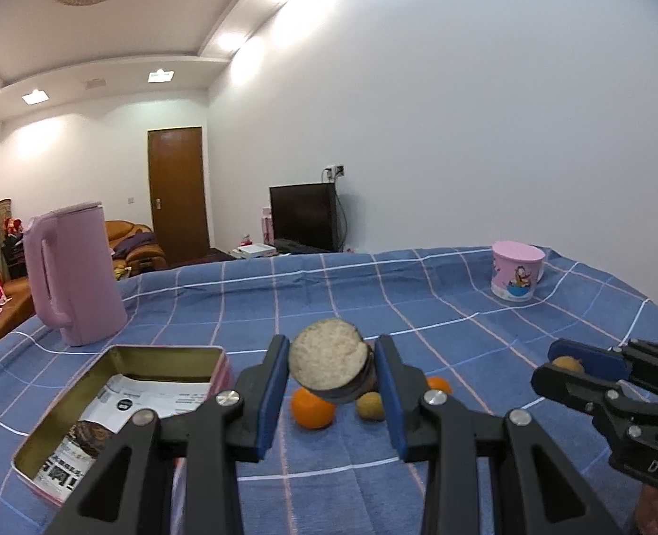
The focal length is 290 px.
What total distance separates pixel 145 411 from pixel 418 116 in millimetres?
1515

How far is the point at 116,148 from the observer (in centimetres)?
308.6

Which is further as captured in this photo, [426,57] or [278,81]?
[278,81]

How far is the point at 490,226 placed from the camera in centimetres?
109.7

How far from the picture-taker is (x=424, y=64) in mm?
1124

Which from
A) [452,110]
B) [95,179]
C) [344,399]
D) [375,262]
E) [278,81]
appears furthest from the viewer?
[95,179]

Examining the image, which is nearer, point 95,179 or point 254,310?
point 254,310

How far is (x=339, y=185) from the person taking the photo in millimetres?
1848

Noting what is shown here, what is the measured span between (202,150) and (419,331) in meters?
4.626

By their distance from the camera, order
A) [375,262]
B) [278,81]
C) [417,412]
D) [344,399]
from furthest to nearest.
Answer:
[278,81] → [375,262] → [344,399] → [417,412]

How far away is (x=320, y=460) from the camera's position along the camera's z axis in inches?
7.05

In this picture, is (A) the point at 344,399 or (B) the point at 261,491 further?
(B) the point at 261,491

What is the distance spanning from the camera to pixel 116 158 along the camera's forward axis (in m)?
3.123

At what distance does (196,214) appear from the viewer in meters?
4.148

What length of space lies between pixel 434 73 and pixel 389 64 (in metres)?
0.313

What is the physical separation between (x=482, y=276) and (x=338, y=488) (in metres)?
0.477

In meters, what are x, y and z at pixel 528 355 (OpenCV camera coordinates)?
(0.229, 0.101, 0.265)

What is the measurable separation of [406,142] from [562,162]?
0.799m

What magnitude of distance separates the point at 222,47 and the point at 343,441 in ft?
12.927

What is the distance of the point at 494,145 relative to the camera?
38.83 inches

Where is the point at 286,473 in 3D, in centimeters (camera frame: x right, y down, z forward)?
(-3.1, 14.7, 16.7)

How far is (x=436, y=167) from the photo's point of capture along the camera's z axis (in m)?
1.254

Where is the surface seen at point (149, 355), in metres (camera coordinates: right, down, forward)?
(-0.192, 0.093, 0.257)
